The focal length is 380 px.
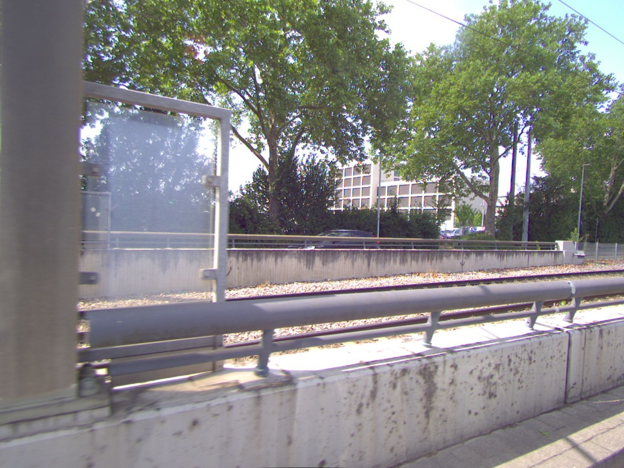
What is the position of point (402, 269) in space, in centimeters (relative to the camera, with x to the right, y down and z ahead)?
(332, 127, 1419)

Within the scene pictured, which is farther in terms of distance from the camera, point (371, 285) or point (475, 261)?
point (475, 261)

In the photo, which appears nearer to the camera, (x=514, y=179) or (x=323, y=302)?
(x=323, y=302)

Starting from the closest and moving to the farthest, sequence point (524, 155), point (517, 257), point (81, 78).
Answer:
point (81, 78) < point (517, 257) < point (524, 155)

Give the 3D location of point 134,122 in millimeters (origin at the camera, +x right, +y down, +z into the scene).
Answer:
(-802, -482, 1727)

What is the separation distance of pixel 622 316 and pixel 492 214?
35.8 m

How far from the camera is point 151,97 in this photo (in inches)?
67.8

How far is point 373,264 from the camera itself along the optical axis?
13.5 m

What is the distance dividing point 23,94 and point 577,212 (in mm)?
54356

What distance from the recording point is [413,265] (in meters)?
14.5

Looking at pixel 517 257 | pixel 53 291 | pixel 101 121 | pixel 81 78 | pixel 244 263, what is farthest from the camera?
pixel 517 257

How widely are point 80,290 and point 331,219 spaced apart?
1771 cm

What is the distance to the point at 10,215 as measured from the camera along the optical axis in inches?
49.3

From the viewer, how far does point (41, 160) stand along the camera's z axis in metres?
1.28

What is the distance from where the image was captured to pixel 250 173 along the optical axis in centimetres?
2335

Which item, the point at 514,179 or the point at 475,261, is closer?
the point at 475,261

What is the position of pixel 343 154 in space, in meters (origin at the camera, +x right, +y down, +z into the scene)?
(1.92, -4.73, 23.99)

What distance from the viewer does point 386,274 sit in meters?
13.1

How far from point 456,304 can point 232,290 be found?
5499mm

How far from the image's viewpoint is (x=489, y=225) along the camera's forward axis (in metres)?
34.4

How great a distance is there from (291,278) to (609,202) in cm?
4872

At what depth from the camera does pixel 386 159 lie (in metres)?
36.3

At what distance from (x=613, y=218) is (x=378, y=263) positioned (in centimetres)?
4653
